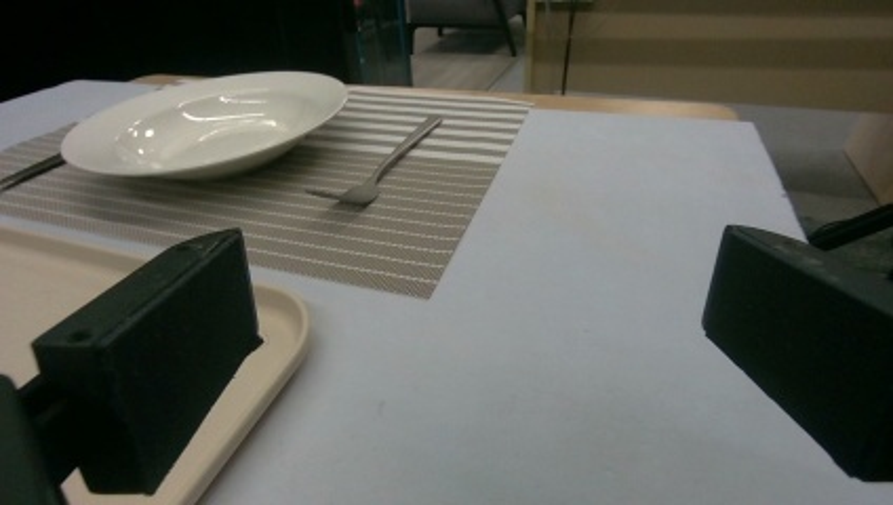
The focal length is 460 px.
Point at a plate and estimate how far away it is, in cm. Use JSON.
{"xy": [205, 129], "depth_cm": 41.3}
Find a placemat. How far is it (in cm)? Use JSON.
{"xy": [380, 247], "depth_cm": 26.7}
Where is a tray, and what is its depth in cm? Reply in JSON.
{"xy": [57, 272], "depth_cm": 26.0}
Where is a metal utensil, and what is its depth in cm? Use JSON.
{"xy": [361, 194], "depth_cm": 31.3}
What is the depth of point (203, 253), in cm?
7.5
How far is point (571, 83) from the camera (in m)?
1.483
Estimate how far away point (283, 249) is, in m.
0.272
